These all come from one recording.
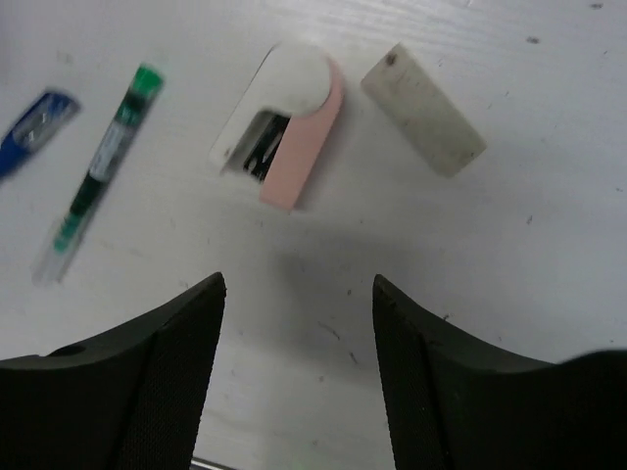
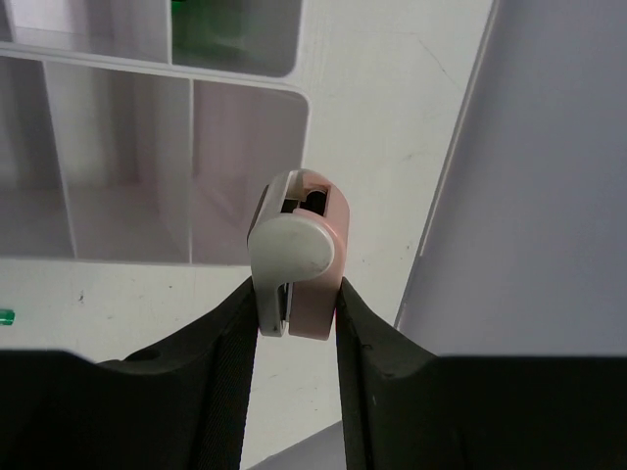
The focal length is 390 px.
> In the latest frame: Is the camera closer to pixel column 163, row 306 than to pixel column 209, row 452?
No
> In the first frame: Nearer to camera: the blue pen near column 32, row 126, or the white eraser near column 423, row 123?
The white eraser
